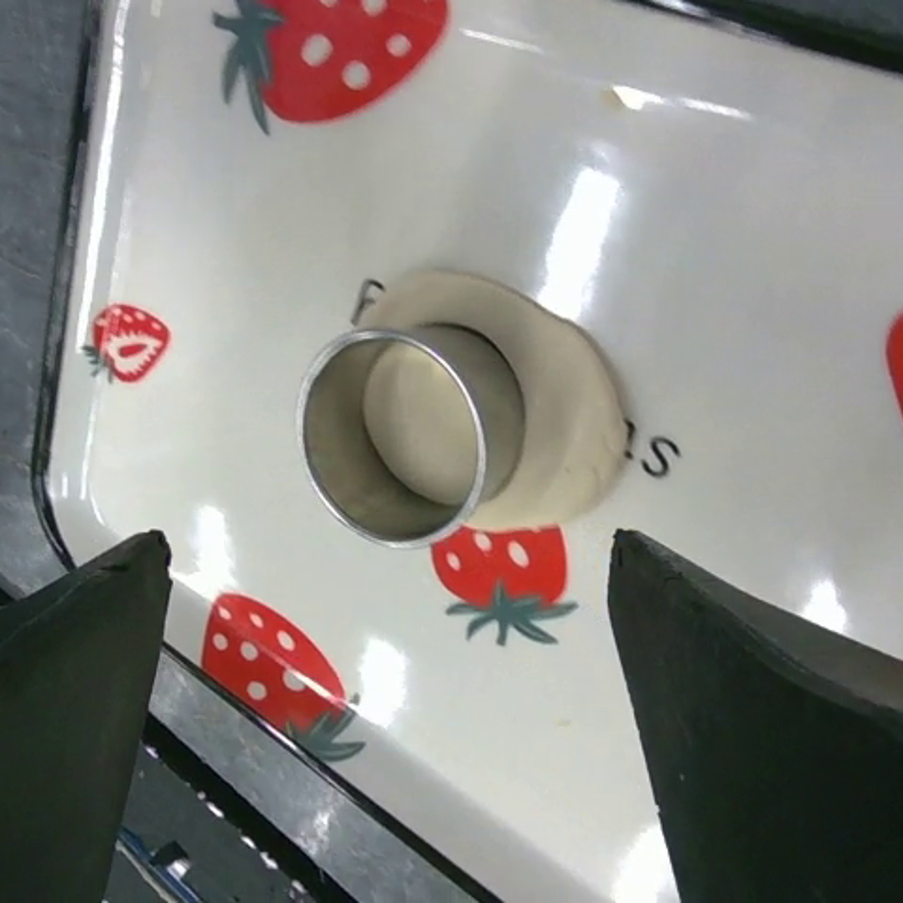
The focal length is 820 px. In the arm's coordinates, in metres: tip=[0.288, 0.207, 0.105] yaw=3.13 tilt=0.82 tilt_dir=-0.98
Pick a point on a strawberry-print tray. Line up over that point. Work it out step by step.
Strawberry-print tray: at (866, 262)
Going straight down, the gripper lands at: (559, 450)
Offset right in the image: about 0.067 m
Offset up in the image: about 0.051 m
Image right, in the arm's axes = (cos(yaw), sin(yaw)) = (cos(3.13), sin(3.13)) = (-1.000, 0.012)
Image up, in the arm's axes = (-sin(yaw), cos(yaw)) = (-0.012, -1.000)
Move = offset right * image right + offset up * image up = 0.067 * (-1.000, 0.012) + 0.051 * (-0.012, -1.000) = (-0.068, -0.050) m
Target = tip + move = (0.288, 0.207) + (-0.068, -0.050) = (0.220, 0.157) m
Length of the move = sqrt((-0.068)^2 + (-0.050)^2) = 0.084 m
Lined up already (within 0.02 m)? 0.084 >= 0.02, so no
